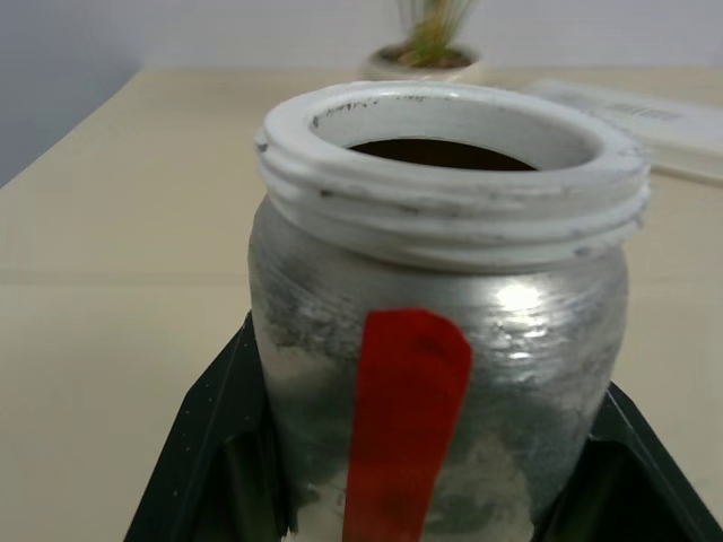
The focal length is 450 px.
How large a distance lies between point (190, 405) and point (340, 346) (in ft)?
0.08

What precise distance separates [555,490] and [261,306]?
0.05 m

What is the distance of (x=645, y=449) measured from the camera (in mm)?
60

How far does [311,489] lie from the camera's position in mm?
62

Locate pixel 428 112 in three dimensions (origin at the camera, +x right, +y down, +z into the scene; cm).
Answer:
(1.1, -2.5, 6.9)

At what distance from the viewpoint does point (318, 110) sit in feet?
0.21

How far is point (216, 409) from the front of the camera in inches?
2.45

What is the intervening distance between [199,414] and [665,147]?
435 mm

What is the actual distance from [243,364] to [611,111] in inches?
16.47

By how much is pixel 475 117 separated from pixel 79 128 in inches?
19.98

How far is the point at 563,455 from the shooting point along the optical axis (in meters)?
0.06

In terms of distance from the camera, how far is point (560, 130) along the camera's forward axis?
6.4 cm

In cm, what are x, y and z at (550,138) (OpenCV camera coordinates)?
(2.8, -1.9, 6.4)

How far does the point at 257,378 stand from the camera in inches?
2.63

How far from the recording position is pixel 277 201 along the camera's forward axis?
6.0 cm

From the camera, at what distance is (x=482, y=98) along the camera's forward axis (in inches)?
2.68

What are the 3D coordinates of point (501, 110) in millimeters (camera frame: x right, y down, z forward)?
(21, -25, 68)
